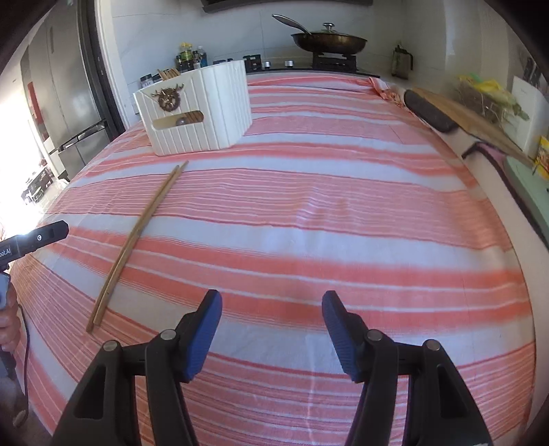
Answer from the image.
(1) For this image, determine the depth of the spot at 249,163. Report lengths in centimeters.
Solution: 24.4 centimeters
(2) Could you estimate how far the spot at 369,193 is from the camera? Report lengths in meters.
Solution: 0.193 meters
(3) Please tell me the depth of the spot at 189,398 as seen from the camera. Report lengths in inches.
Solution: 3.7 inches
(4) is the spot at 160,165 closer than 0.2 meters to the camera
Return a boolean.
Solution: false
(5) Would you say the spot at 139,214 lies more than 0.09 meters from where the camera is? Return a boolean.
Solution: true
